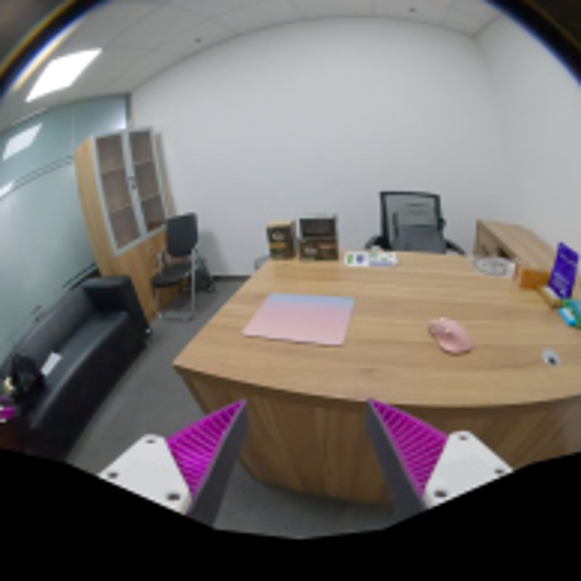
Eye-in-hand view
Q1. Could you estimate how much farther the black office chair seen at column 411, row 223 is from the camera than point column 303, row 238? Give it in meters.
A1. Roughly 0.5 metres

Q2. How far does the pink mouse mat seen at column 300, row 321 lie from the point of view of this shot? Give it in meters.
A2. Roughly 0.7 metres

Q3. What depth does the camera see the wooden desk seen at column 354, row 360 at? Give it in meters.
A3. Roughly 0.5 metres

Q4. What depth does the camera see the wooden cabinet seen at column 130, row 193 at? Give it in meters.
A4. Roughly 1.9 metres

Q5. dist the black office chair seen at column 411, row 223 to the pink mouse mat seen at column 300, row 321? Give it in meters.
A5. Roughly 1.2 metres

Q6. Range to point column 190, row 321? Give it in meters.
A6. Roughly 2.1 metres

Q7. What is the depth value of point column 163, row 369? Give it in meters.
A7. Roughly 1.6 metres

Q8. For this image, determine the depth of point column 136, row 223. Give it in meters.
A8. Roughly 2.1 metres

